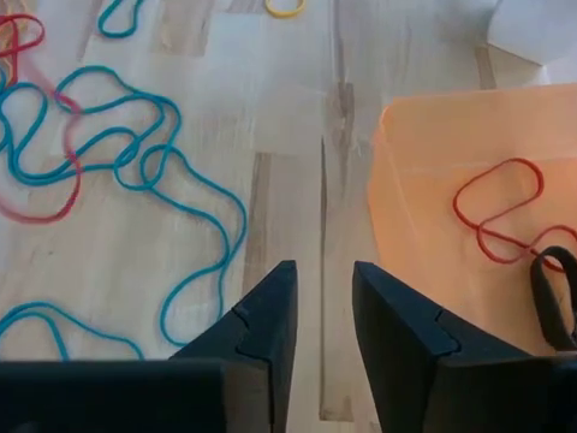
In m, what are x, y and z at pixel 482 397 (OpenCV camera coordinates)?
(0.024, 0.023, 0.049)

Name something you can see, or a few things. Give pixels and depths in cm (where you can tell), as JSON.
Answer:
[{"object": "red band", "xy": [499, 207]}, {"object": "black band", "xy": [558, 296]}, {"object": "bin", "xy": [417, 181], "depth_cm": 25.1}]

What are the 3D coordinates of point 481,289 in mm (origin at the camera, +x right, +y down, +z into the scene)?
(111, 42, 224)

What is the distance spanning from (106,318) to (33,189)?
0.314 ft

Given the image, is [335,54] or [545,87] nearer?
[545,87]

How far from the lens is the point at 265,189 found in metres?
0.246

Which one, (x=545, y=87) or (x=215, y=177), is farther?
(x=215, y=177)

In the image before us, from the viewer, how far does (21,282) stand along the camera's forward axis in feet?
0.705

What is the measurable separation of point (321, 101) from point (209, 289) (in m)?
0.150

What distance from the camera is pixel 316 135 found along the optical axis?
0.867 feet

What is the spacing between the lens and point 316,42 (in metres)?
0.299

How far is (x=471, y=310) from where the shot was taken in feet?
0.719

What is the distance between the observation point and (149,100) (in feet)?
0.883

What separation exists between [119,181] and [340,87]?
0.536 feet

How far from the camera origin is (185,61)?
0.936 feet

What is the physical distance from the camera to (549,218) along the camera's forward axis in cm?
24.4

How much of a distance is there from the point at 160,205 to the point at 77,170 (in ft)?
0.193

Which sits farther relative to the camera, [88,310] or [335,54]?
[335,54]
